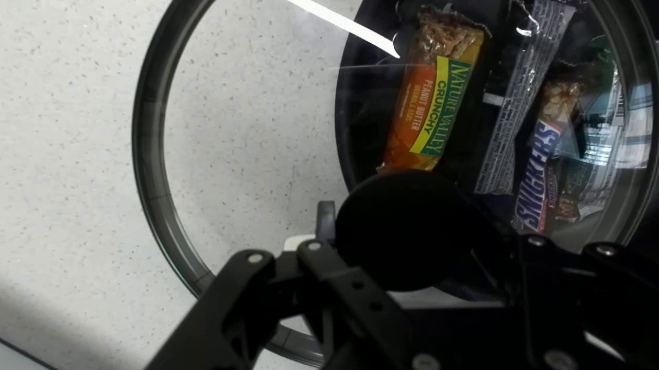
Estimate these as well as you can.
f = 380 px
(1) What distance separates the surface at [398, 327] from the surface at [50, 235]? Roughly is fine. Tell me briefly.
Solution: Roughly 39 centimetres in a straight line.
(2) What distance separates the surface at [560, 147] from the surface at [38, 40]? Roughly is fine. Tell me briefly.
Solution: Roughly 39 centimetres in a straight line.
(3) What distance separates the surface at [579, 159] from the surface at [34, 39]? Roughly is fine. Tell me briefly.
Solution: Roughly 41 centimetres in a straight line.
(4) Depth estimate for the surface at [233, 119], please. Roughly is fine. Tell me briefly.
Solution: The surface at [233, 119] sits about 30 centimetres away.
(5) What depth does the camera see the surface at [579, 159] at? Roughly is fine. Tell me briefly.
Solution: 26 centimetres from the camera.
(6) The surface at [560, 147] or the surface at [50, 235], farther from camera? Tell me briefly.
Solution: That's the surface at [50, 235].
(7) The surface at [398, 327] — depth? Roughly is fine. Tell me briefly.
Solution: The surface at [398, 327] sits about 8 centimetres away.
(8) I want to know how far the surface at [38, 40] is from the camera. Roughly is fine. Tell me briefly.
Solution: The depth is 29 centimetres.
